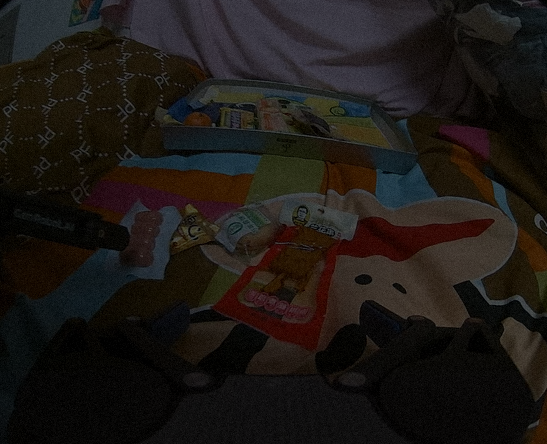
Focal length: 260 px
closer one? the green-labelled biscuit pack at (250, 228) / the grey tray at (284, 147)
The closer one is the green-labelled biscuit pack.

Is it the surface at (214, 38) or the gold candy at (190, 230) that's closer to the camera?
The gold candy at (190, 230) is in front.

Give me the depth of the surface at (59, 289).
It's about 168 millimetres away.

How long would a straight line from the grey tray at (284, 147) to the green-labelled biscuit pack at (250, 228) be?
Somewhere around 131 millimetres.

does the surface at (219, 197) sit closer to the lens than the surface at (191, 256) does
no

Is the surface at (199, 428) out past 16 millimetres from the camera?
yes

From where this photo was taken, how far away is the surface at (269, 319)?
It's roughly 184 millimetres from the lens.

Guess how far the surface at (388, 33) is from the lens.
Its depth is about 429 millimetres.

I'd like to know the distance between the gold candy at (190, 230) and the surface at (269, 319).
Looks like 126 millimetres.

